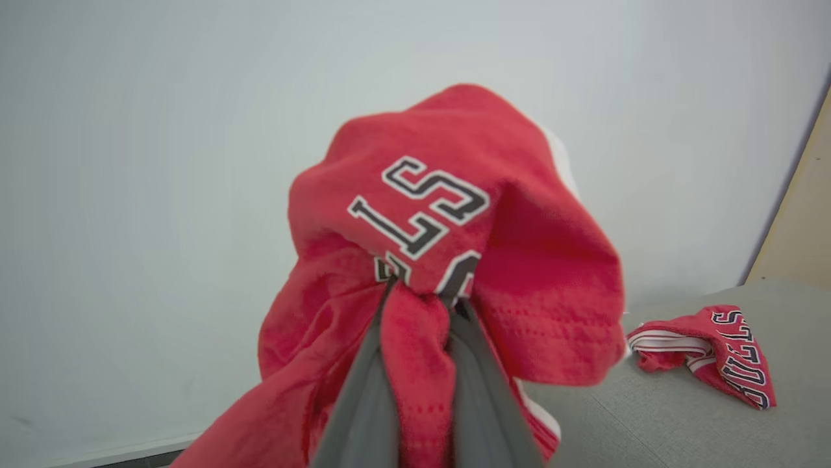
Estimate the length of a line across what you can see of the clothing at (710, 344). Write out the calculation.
True size ≈ 12.9 cm
Edge pixels: (699, 379), (724, 304)
Size in pixels = sqrt((724 - 699)^2 + (379 - 304)^2) = 79 px
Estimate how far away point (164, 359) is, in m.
0.578
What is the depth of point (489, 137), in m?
0.086
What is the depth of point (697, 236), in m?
1.013
